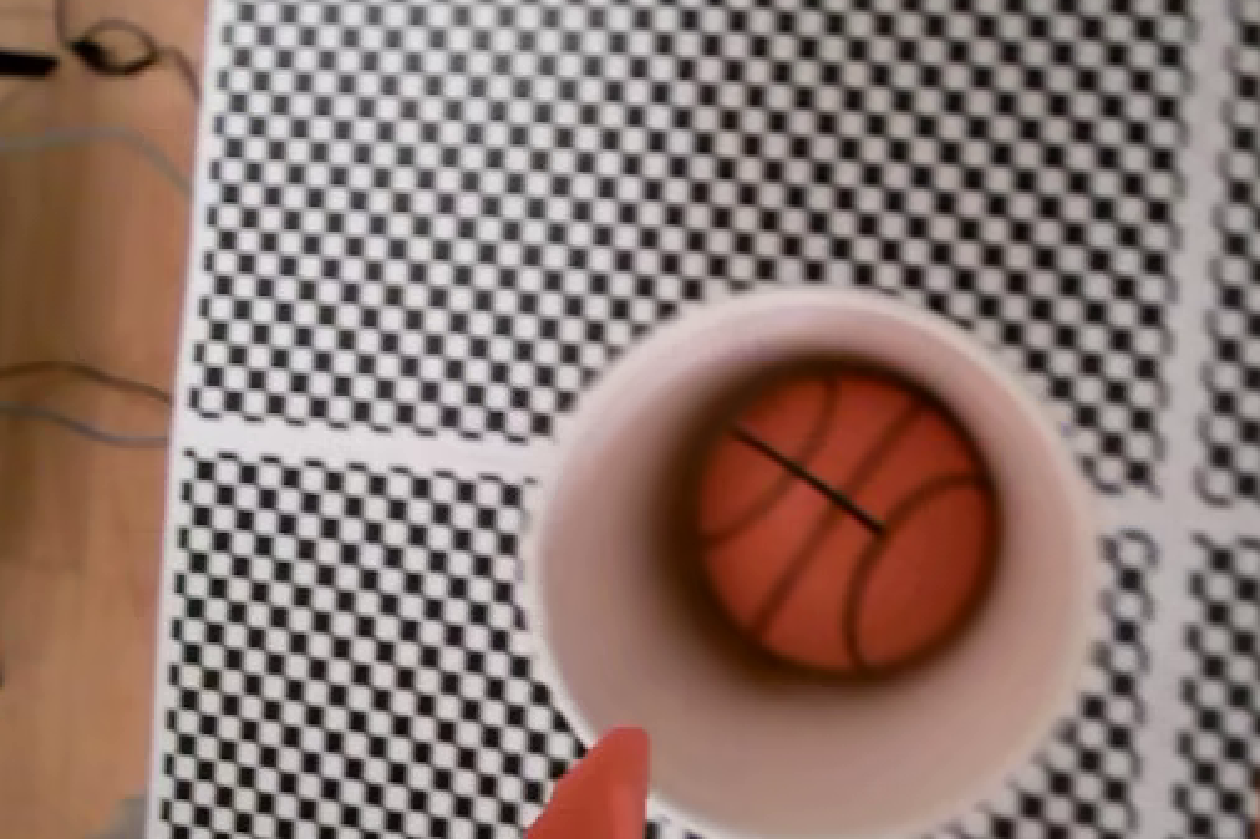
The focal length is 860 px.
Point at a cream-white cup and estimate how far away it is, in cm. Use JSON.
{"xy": [765, 763], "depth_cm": 16.3}
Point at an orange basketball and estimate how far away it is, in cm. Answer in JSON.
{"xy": [847, 526], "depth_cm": 22.9}
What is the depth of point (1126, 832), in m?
0.23
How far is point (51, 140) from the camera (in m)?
0.97
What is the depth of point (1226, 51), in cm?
22.8
